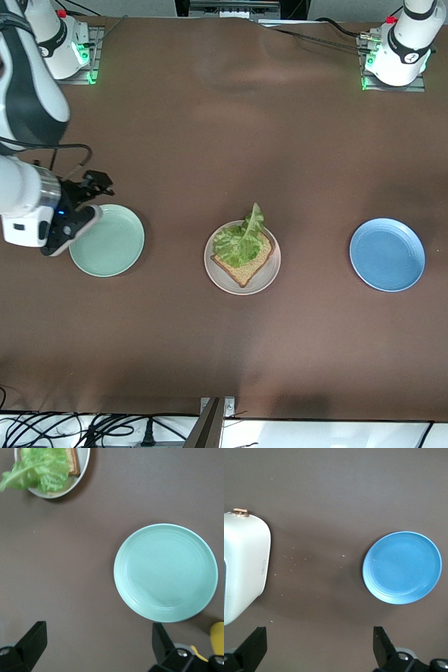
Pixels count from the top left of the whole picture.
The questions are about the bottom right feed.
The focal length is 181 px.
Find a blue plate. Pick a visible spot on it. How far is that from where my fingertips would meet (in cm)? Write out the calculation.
Where the fingertips would meet: at (320, 630), depth ~ 16.4 cm
Blue plate: at (401, 567), depth ~ 48.0 cm
Forward = object depth - fingertip depth = 48.0 - 16.4 = 31.6 cm
Right of the fingertips ~ 19.5 cm
Down from the fingertips ~ -4.7 cm
Distance = sqrt(forward**2 + right**2 + down**2) = sqrt(31.6**2 + 19.5**2 + (-4.7)**2) = 37.4 cm
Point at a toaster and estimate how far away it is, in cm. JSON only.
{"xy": [241, 564], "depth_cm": 34.5}
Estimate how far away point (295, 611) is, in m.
0.543
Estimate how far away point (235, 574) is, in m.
0.339
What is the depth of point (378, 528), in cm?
45.7
